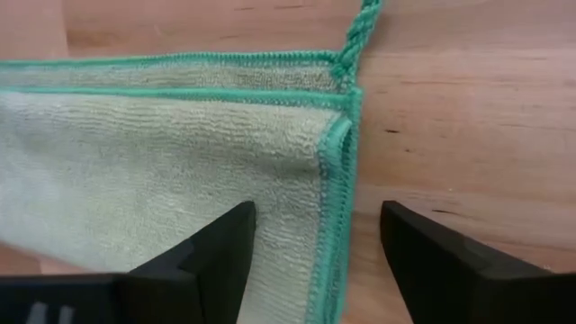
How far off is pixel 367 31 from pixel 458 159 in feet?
0.16

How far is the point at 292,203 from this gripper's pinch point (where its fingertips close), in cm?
1.1

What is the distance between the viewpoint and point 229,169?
4.57 inches

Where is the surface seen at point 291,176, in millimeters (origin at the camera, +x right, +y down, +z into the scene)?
(0, 5, 106)

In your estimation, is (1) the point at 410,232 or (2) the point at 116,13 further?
(2) the point at 116,13

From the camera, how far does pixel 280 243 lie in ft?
0.38

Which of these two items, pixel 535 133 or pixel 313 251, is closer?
pixel 535 133

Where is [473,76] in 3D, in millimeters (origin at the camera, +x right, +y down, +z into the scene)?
(54, -26, 87)

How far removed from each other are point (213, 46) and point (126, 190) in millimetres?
84

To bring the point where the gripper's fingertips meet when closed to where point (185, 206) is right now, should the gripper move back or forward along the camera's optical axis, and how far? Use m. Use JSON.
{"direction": "forward", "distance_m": 0.021}

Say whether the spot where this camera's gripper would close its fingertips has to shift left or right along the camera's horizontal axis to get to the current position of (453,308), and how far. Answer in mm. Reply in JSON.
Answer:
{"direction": "right", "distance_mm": 26}

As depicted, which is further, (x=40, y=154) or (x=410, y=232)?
(x=40, y=154)

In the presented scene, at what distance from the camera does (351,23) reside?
0.310 feet

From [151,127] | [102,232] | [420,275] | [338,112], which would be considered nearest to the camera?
[420,275]

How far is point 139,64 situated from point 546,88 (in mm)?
149

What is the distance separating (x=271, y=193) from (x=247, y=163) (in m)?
0.01

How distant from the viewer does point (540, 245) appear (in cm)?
9.0

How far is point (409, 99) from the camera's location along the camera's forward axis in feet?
0.31

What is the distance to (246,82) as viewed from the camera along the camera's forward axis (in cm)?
11.3

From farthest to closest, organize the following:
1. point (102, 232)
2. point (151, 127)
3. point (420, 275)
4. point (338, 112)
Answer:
1. point (102, 232)
2. point (151, 127)
3. point (338, 112)
4. point (420, 275)

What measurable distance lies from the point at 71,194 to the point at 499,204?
20.1 centimetres

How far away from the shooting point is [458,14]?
0.280ft

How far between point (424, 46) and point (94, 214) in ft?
0.57

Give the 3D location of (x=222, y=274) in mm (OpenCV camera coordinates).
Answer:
(-17, 26, 70)

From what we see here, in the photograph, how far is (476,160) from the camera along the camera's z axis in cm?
9.2

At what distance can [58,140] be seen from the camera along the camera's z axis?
15.0 cm

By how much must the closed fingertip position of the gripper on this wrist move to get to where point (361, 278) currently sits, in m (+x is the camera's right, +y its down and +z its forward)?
(0.016, 0.026, 0.004)
